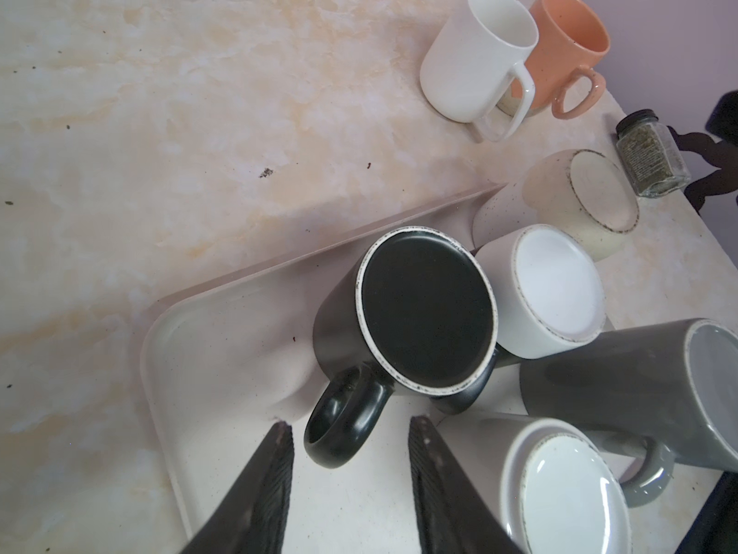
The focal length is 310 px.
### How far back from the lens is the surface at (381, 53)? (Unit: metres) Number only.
0.352

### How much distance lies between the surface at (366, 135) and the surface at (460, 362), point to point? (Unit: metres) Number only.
0.234

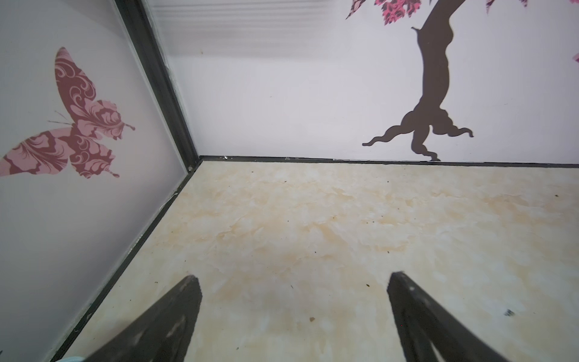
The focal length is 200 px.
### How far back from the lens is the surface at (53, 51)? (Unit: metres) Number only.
0.274

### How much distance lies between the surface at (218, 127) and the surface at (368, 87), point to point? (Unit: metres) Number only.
0.376

